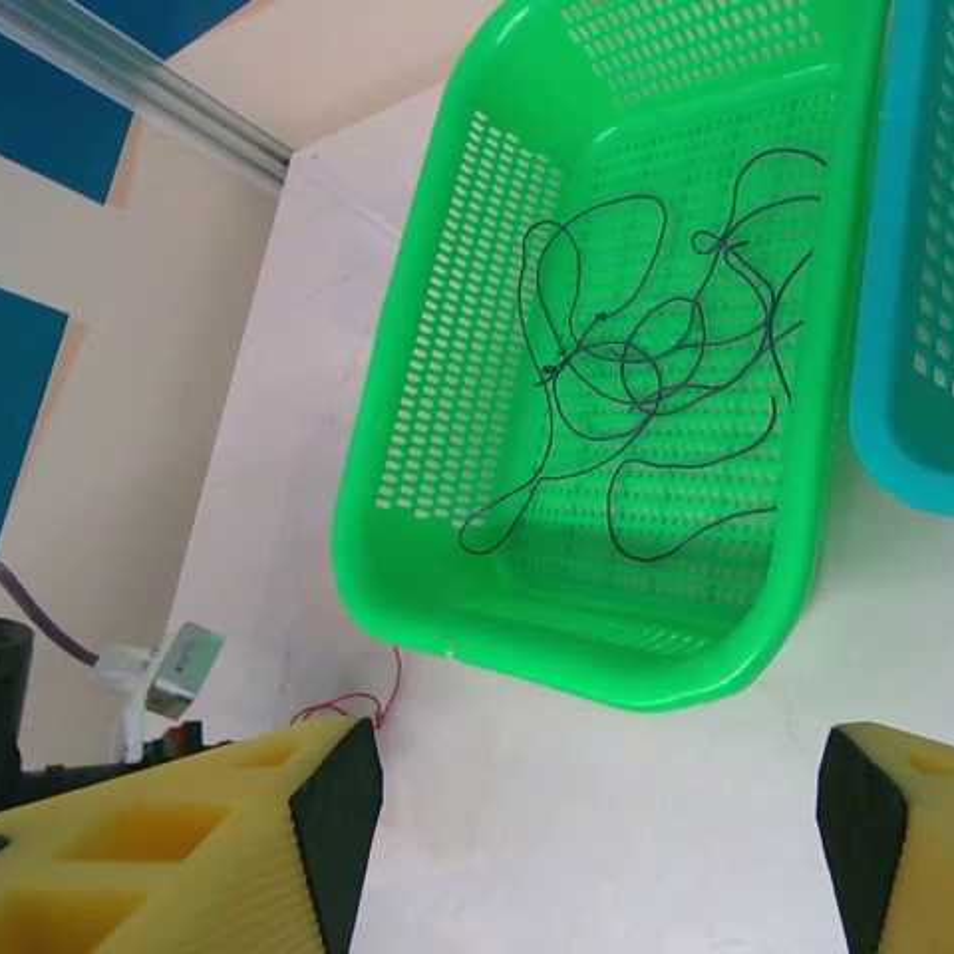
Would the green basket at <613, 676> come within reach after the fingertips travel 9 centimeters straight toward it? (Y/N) N
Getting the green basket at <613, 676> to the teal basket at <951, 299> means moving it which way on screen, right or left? right
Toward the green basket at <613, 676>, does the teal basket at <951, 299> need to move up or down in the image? down
